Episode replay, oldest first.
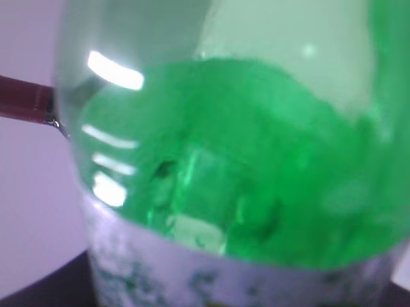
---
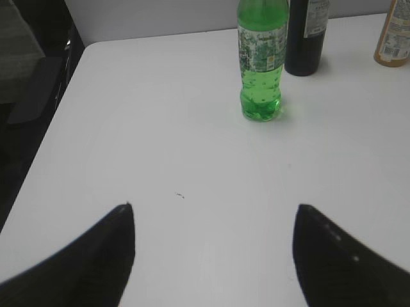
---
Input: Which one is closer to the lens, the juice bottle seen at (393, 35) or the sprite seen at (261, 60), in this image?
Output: The sprite.
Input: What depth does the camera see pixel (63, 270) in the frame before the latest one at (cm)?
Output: 7.5 cm.
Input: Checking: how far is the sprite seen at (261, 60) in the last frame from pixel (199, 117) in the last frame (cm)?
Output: 15.4 cm.
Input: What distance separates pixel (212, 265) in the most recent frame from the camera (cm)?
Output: 34.6 cm.
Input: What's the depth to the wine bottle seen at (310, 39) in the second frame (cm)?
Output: 49.1 cm.
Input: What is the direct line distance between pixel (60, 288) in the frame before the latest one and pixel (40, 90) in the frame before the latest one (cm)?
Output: 20.1 cm.
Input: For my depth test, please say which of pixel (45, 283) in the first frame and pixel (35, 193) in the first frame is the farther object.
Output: Pixel (35, 193) in the first frame.
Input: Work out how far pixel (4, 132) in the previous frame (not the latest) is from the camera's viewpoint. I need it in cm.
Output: 40.2 cm.
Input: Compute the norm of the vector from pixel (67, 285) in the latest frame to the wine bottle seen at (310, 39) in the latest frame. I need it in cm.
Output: 50.2 cm.
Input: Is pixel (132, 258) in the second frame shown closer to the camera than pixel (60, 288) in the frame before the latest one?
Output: Nope.
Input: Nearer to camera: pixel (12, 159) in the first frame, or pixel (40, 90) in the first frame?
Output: Pixel (40, 90) in the first frame.
